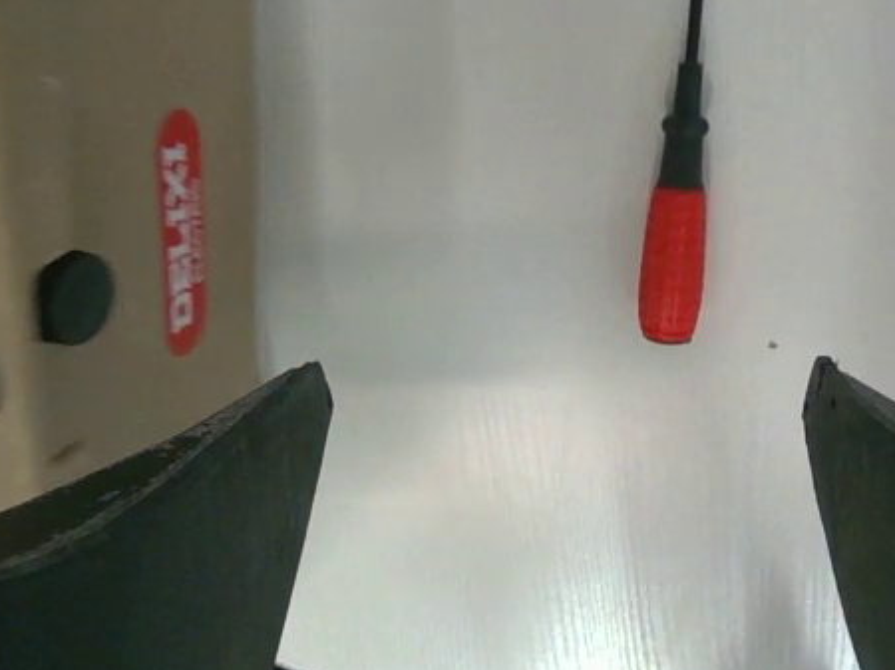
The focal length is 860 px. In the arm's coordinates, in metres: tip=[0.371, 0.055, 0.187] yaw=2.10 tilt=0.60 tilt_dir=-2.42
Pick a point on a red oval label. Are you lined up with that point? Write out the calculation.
Red oval label: at (178, 138)
Spot straight below the gripper: (629, 190)
Error right in the picture ≈ -0.131 m
Error up in the picture ≈ 0.026 m
Picture right, in the arm's axes = (cos(yaw), sin(yaw)) = (cos(2.10), sin(2.10)) = (-0.505, 0.863)
Picture up, in the arm's axes = (-sin(yaw), cos(yaw)) = (-0.863, -0.505)
Move = error right × picture right + error up × picture up = -0.131 × (-0.505, 0.863) + 0.026 × (-0.863, -0.505) = (0.044, -0.126) m
Target = tip + move = (0.371, 0.055) + (0.044, -0.126) = (0.415, -0.071) m
Distance to move = √(0.044² + (-0.126)²) = 0.133 m
Lined up (within 0.02 m)? 0.133 ≥ 0.02, so no
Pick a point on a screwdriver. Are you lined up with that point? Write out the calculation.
Screwdriver: at (675, 237)
Spot straight below the gripper: (629, 190)
Error right in the picture ≈ 0.018 m
Error up in the picture ≈ -0.013 m
Picture right, in the arm's axes = (cos(yaw), sin(yaw)) = (cos(2.10), sin(2.10)) = (-0.505, 0.863)
Picture up, in the arm's axes = (-sin(yaw), cos(yaw)) = (-0.863, -0.505)
Move = error right × picture right + error up × picture up = 0.018 × (-0.505, 0.863) + (-0.013) × (-0.863, -0.505) = (0.002, 0.022) m
Target = tip + move = (0.371, 0.055) + (0.002, 0.022) = (0.373, 0.077) m
Distance to move = √(0.002² + 0.022²) = 0.022 m
Lined up (within 0.02 m)? 0.022 ≥ 0.02, so no
